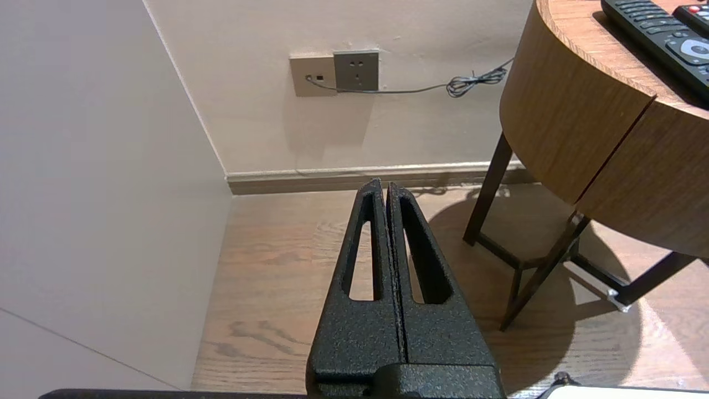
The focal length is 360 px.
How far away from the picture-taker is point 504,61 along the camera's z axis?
0.881m

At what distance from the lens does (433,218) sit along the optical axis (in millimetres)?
1110

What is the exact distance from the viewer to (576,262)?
969mm

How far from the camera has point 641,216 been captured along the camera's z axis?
1.273 feet

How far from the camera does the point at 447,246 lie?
3.408 feet

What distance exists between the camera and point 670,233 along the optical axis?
1.252 feet

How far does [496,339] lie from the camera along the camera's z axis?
870 millimetres
